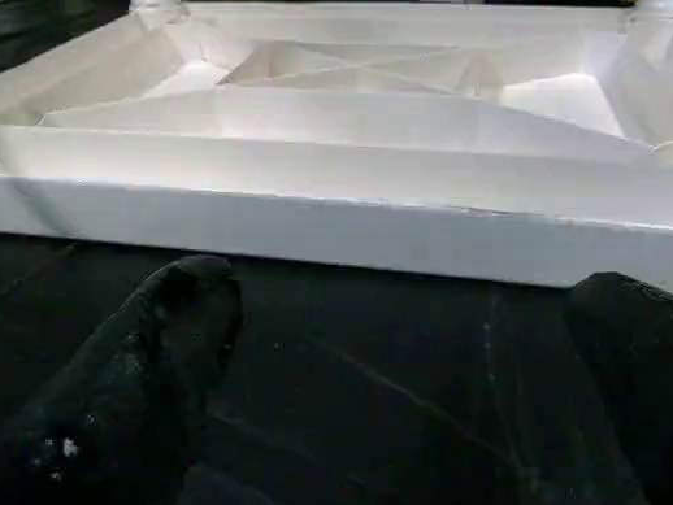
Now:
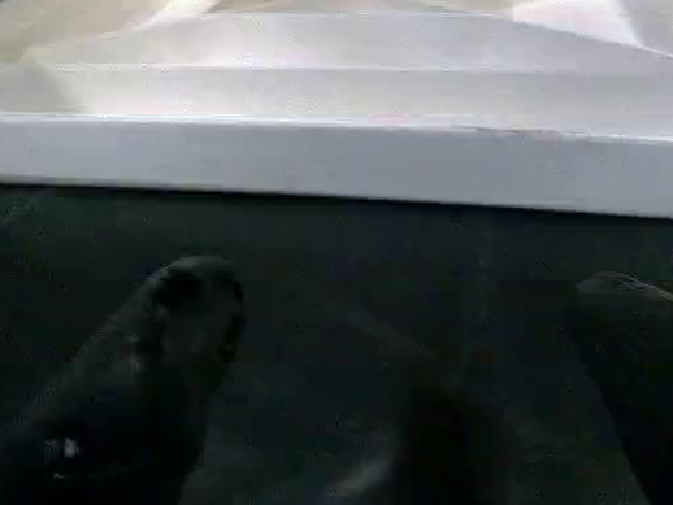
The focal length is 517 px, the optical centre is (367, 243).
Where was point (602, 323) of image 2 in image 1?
on the gripper
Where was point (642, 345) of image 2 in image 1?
on the gripper
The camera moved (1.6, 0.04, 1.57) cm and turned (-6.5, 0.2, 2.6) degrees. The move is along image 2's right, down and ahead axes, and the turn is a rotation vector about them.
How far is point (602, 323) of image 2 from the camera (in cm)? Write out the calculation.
In image 1: it moves with the camera, so can't triangulate
Estimated depth ~ 8.8 cm
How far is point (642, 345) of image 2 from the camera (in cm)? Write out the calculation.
In image 1: it moves with the camera, so can't triangulate
Estimated depth ~ 8.0 cm
